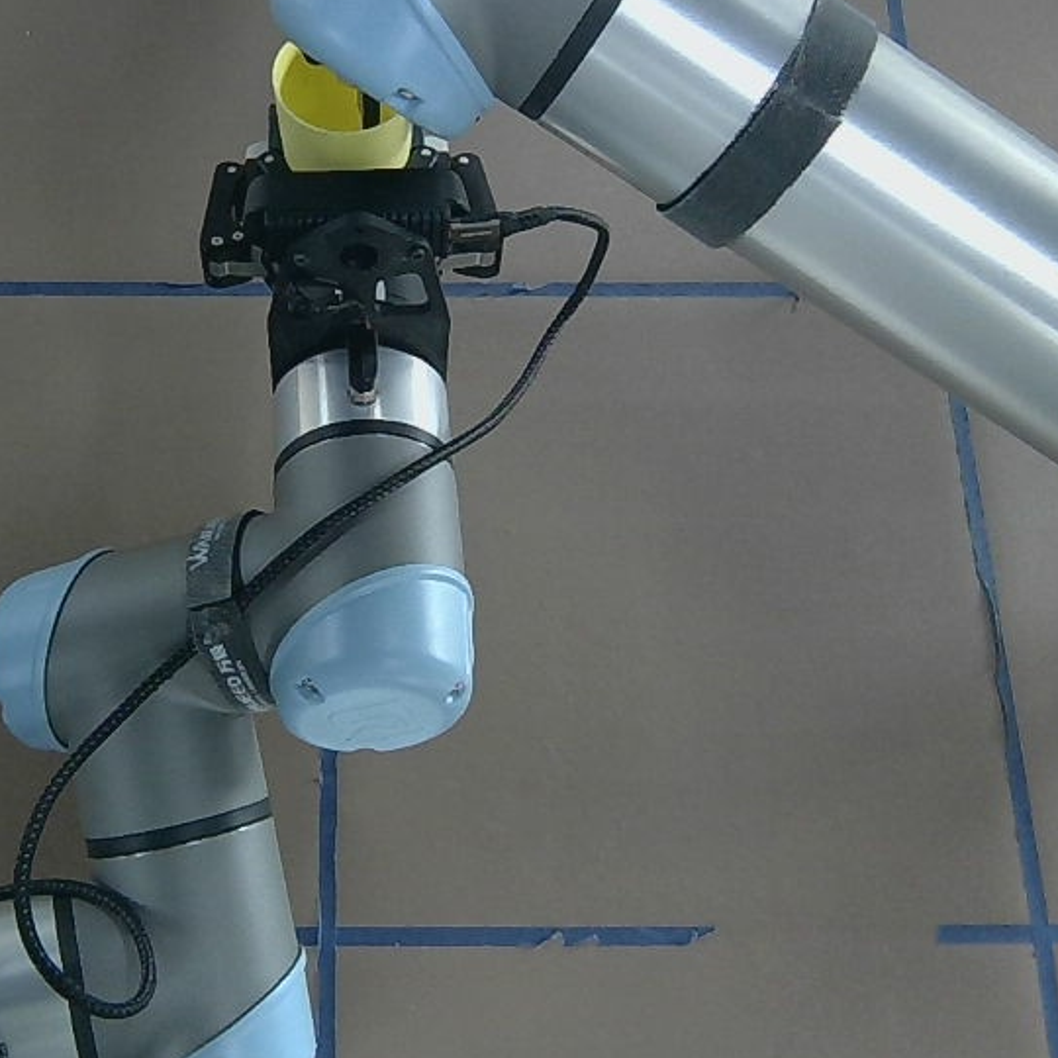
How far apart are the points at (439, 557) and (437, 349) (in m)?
0.10
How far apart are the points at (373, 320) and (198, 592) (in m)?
0.13
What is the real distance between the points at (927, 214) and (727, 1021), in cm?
51.8
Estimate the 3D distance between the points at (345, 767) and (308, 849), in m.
0.05
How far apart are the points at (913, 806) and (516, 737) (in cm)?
23.1
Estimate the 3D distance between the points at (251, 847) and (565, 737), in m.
0.31
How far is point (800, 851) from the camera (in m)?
0.78
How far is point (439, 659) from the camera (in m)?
0.49
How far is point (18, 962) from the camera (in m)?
0.51
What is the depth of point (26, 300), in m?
0.89
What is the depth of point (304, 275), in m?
0.53
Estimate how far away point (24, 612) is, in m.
0.55
